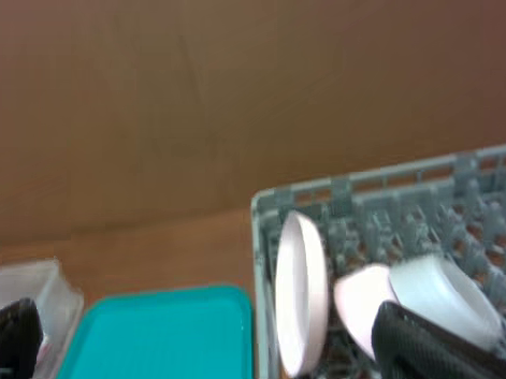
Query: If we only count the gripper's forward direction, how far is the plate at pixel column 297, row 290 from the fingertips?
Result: Approx. 278 mm.
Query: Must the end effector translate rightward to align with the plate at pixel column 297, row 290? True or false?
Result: True
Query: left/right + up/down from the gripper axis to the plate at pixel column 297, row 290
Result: 114 mm right / 225 mm down.
